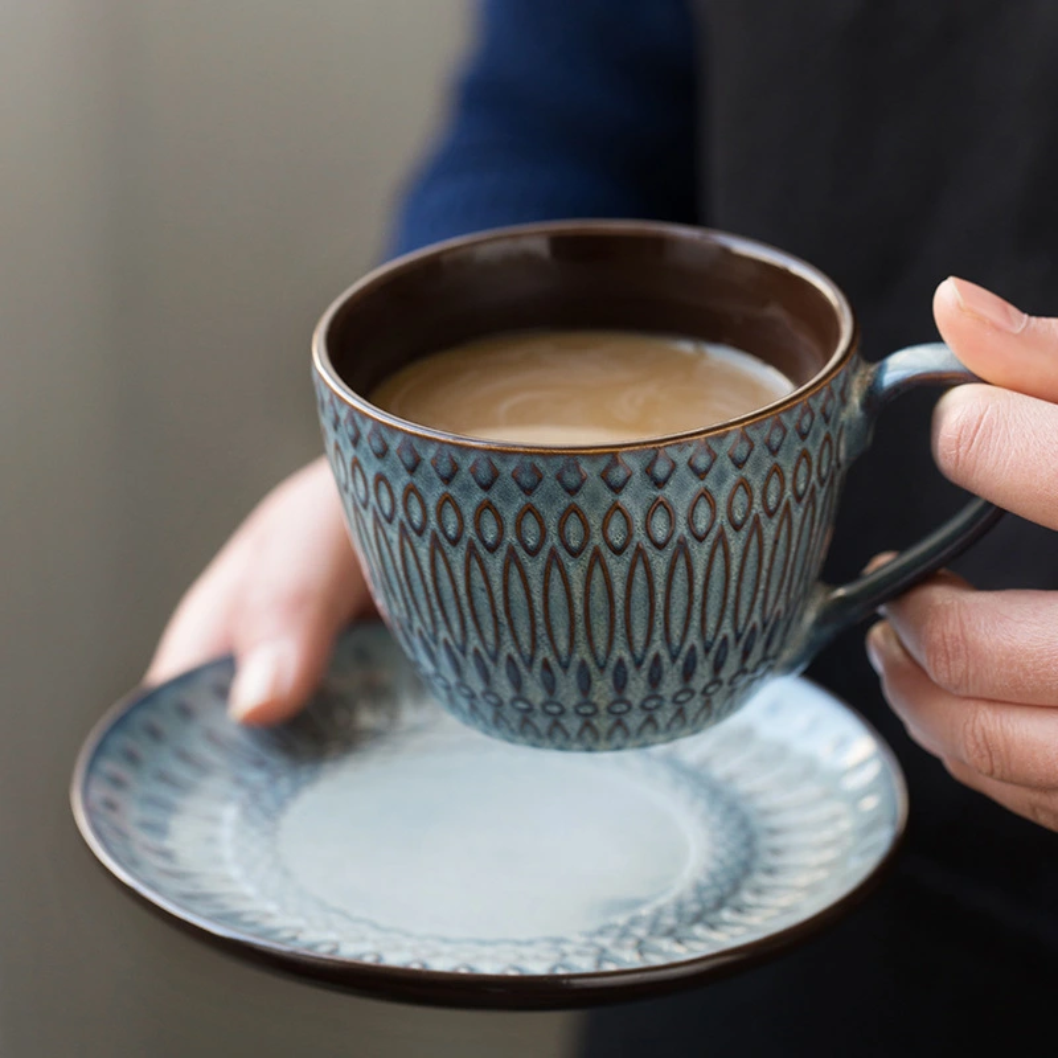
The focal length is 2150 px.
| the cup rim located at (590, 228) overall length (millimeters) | 94 |
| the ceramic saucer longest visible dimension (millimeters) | 154 |
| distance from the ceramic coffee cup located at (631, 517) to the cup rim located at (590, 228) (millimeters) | 80 |
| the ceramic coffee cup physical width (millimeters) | 88 |
